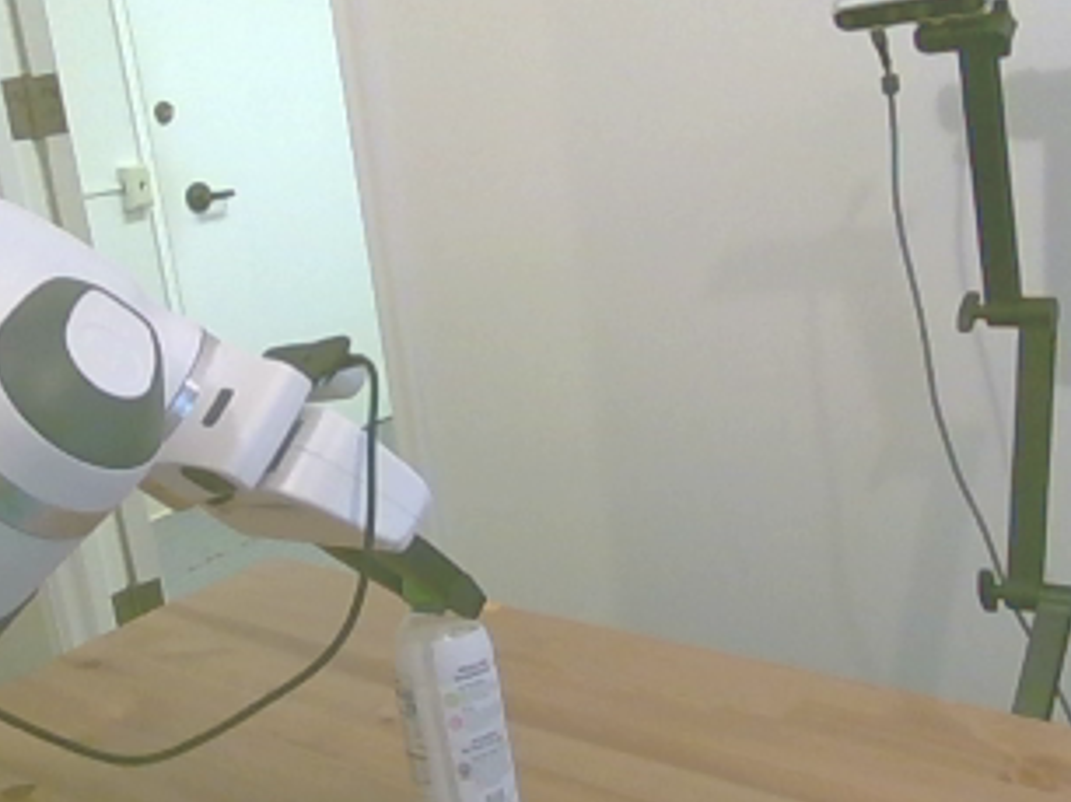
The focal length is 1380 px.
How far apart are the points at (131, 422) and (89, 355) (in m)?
0.034
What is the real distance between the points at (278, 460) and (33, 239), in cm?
15.4
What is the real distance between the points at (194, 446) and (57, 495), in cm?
9.7
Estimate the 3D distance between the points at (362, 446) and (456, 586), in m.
0.146
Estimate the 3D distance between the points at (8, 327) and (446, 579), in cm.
29.4
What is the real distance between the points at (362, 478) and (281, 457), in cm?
4.0
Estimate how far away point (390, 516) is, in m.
0.669
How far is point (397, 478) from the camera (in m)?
0.673
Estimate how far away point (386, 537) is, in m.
0.670
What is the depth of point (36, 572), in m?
0.614
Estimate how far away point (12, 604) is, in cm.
62.5
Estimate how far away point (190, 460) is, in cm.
66.5
